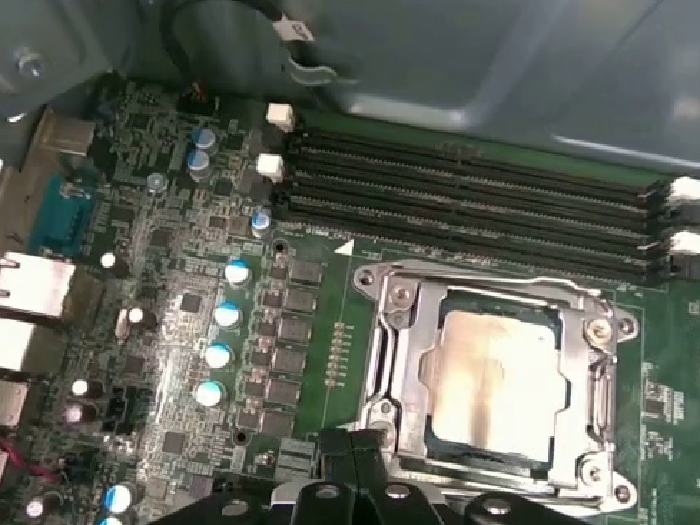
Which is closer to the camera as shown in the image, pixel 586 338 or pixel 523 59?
pixel 523 59

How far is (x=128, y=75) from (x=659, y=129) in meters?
0.20

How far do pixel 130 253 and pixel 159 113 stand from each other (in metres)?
0.06

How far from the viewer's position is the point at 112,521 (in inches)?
6.67

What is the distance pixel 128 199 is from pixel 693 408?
8.36 inches

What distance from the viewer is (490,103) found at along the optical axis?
0.20m

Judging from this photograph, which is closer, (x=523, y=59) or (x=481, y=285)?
(x=523, y=59)

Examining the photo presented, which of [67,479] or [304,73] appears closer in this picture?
[67,479]

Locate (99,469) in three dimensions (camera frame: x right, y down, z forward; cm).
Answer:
(-8.1, 6.7, 18.0)

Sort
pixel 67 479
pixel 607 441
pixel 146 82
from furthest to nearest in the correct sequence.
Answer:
pixel 146 82
pixel 607 441
pixel 67 479

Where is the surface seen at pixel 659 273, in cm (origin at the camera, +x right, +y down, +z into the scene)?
(10.7, 0.4, 20.3)

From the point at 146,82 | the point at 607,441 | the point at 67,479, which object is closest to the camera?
the point at 67,479

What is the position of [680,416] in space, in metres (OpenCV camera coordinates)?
(0.113, 0.053, 0.203)

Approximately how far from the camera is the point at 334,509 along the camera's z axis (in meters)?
0.11

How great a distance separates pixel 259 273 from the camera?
0.657 feet

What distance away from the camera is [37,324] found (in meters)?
0.17

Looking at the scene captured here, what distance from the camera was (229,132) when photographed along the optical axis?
213mm

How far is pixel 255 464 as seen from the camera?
18.5 cm

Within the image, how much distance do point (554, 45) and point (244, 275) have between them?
0.393 ft

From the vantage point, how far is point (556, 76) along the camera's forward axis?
0.18 meters

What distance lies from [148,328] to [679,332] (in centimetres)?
18.7

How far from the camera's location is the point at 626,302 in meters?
0.21

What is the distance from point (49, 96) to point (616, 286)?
0.20 metres
